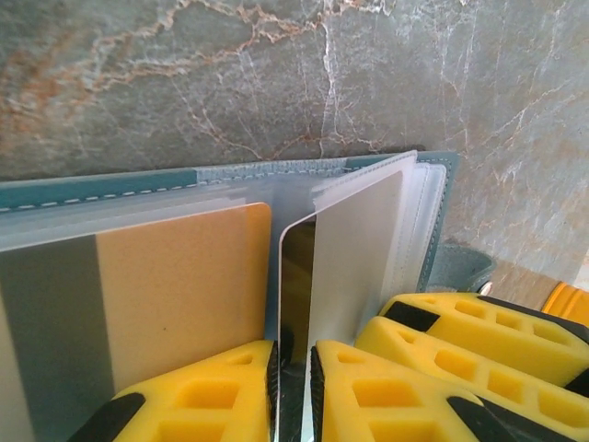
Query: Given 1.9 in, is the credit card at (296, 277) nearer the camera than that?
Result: nope
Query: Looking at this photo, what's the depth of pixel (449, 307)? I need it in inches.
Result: Maybe 5.0 in.
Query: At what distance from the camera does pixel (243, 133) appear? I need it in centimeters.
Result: Maybe 8.0 cm.
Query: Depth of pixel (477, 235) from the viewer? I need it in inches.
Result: Close to 7.5 in.
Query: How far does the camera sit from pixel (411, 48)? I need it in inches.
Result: Its depth is about 4.2 in.
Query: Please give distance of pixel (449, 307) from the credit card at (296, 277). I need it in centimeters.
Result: The distance is about 7.1 cm.
